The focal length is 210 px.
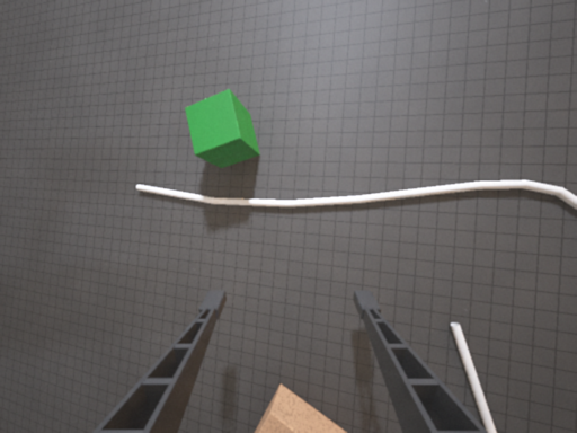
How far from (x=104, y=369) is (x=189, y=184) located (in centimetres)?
18.1

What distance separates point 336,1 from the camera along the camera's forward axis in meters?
0.15

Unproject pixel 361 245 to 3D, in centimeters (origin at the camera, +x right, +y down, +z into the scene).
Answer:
(4.8, 1.9, 14.3)

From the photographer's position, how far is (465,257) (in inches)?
5.08

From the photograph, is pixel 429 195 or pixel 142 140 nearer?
pixel 429 195

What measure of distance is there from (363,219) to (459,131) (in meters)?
0.08

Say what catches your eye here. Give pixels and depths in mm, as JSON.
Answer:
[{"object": "block", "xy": [222, 130], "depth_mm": 133}]

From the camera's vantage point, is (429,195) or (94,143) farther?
(94,143)

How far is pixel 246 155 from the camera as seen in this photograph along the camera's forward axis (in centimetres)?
15.6

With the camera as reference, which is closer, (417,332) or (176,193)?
(417,332)

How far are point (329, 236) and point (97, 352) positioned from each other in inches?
9.08

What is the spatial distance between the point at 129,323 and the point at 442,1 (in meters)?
0.33

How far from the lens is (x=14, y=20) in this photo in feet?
0.77

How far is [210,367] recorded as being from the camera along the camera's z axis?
6.53 inches

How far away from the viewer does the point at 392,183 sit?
0.14 m

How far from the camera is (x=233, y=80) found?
169 millimetres

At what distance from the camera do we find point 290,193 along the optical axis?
0.511 feet

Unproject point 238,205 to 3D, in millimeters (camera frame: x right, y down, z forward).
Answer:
(-38, -8, 165)
